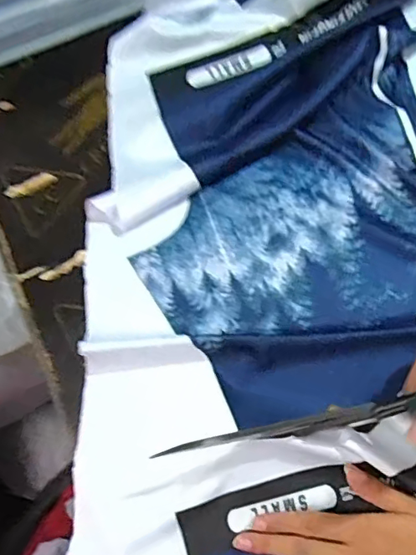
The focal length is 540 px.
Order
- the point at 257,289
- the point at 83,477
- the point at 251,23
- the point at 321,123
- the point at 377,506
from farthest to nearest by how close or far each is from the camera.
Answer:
the point at 251,23, the point at 321,123, the point at 257,289, the point at 83,477, the point at 377,506

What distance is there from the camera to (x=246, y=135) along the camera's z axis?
1.862 ft

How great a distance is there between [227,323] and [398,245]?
17.9 cm

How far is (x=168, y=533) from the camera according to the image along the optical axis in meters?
0.433

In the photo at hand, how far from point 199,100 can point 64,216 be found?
0.186m

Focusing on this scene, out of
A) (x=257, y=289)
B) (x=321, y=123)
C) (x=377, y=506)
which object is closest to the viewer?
(x=377, y=506)

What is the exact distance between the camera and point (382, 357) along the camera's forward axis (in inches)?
18.30

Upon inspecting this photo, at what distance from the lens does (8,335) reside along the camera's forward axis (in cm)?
65.4

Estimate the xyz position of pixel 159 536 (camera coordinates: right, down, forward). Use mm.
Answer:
(-41, 220, 434)

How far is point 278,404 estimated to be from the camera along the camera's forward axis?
1.516 ft

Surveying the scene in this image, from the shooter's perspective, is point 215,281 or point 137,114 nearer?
point 215,281

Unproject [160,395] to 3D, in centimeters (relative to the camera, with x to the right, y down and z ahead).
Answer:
(-4.3, 11.0, 48.8)

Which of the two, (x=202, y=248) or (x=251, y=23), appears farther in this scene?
(x=251, y=23)

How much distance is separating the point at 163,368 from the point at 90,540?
0.527ft

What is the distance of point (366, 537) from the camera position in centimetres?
39.2

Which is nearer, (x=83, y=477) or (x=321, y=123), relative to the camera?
(x=83, y=477)

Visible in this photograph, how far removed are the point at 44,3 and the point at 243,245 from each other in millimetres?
321

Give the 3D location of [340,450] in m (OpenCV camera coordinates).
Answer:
(0.110, 0.144, 0.422)

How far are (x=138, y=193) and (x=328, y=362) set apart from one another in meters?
0.248

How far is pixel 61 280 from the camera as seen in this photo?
0.542 m

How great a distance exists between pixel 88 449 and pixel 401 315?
0.309m

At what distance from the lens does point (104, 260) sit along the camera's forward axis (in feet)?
1.781

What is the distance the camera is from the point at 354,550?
0.394 meters
